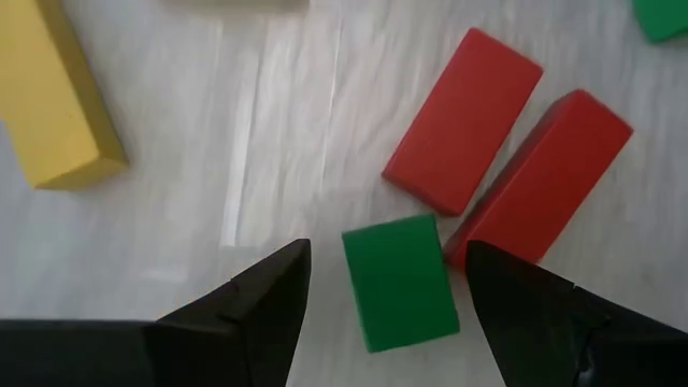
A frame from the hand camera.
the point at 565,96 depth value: 4.8 inches.
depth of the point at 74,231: 5.0 inches.
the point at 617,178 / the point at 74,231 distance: 8.0 inches.
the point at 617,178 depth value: 5.2 inches.
